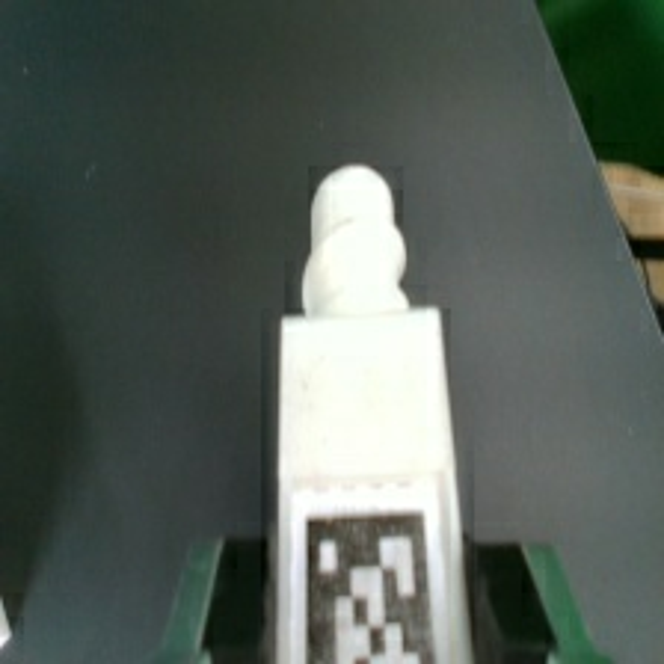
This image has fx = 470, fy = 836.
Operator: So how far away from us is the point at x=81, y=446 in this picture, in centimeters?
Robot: 16.1 cm, roughly.
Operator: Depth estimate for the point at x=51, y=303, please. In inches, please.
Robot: Roughly 6.7 in from the viewpoint.
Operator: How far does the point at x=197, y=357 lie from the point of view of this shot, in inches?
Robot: I'd estimate 6.6 in.
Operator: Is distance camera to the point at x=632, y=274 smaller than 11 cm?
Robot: no
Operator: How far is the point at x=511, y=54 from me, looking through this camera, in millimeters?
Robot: 201 mm or so.
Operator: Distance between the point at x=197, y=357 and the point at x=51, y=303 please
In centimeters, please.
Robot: Roughly 5.4 cm.
